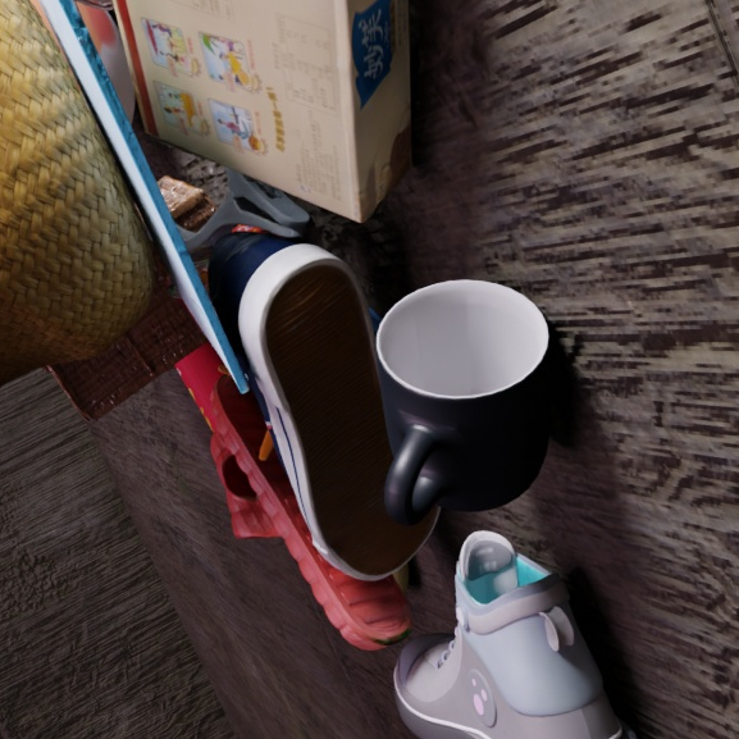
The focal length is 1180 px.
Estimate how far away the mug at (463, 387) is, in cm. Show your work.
Edges: (464, 278), (463, 512)
True size parallel to the image plane ~ 11.9 cm
Apparent size = sqrt((464 - 463)**2 + (512 - 278)**2) = 234 px
Distance from the camera = focal length * true size / apparent size = 1180 * 11.9 / 234 = 60.0 cm
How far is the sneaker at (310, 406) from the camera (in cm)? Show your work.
Edges: (257, 232), (398, 570)
True size parallel to the image plane ~ 24.5 cm
Apparent size = sqrt((398 - 257)**2 + (570 - 232)**2) = 366 px
Distance from the camera = focal length * true size / apparent size = 1180 * 24.5 / 366 = 79.0 cm
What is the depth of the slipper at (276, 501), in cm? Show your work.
Edges: (211, 396), (405, 636)
True size parallel to the image plane ~ 23.2 cm
Apparent size = sqrt((405 - 211)**2 + (636 - 396)**2) = 309 px
Distance from the camera = focal length * true size / apparent size = 1180 * 23.2 / 309 = 88.6 cm
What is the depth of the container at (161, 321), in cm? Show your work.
Edges: (210, 201), (85, 419)
True size parallel to the image plane ~ 21.4 cm
Apparent size = sqrt((210 - 85)**2 + (419 - 201)**2) = 251 px
Distance from the camera = focal length * true size / apparent size = 1180 * 21.4 / 251 = 100.6 cm
